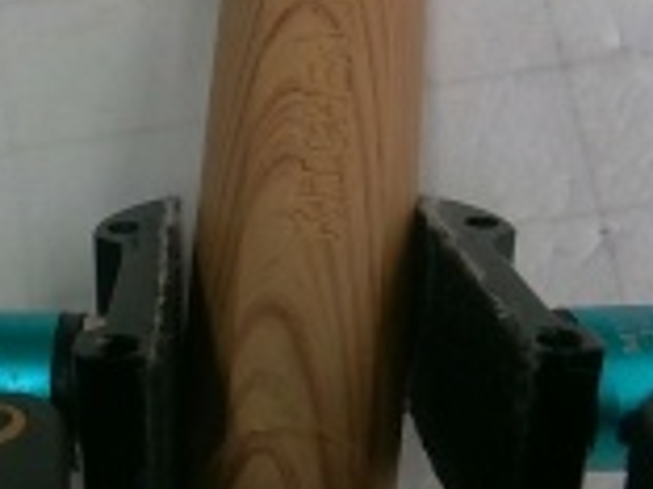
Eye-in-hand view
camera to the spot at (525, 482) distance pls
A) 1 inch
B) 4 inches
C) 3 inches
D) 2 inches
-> C)
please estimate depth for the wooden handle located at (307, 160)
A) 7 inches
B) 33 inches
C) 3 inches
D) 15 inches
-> C)
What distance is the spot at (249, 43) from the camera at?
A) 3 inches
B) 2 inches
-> A)
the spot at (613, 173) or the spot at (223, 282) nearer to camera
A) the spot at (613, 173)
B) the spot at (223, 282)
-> B)
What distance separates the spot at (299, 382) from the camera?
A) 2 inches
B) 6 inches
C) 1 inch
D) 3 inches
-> D)
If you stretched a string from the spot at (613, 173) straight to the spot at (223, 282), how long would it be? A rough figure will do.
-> 2 inches
